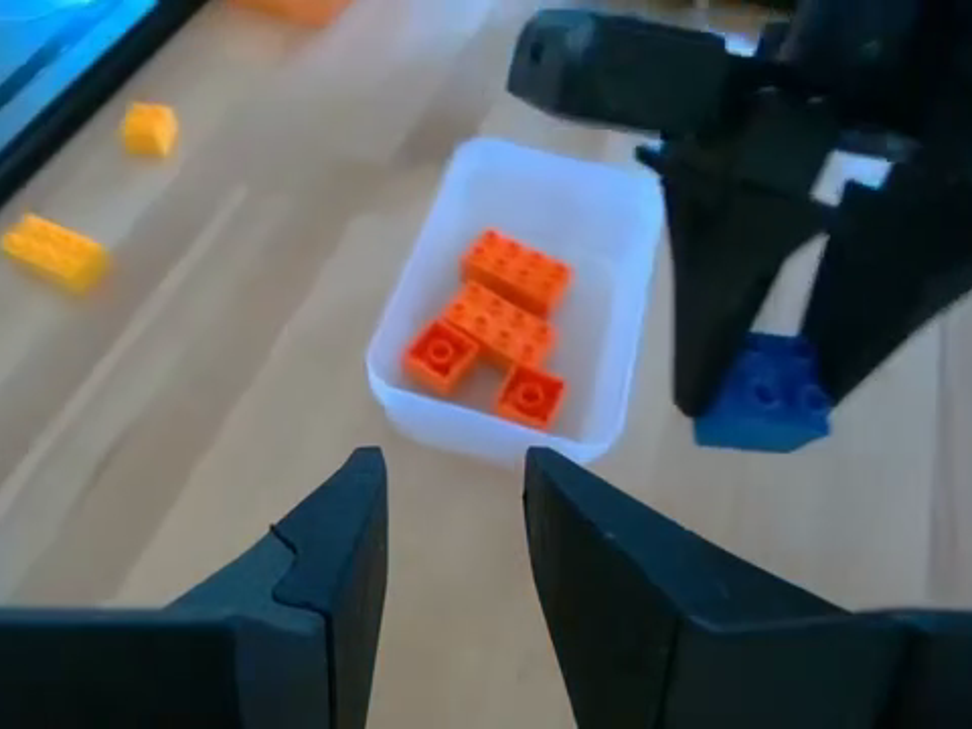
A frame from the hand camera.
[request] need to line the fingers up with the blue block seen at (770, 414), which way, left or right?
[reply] Right
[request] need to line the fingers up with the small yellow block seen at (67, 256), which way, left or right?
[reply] Left
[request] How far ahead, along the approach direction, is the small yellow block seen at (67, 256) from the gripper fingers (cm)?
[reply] 33.0 cm
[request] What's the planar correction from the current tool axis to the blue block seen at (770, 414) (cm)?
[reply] 10.4 cm right; 2.3 cm down
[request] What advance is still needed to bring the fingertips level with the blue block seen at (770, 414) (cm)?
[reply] 8.4 cm
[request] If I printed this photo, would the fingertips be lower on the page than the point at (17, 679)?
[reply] No
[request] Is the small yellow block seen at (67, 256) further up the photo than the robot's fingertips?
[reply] Yes
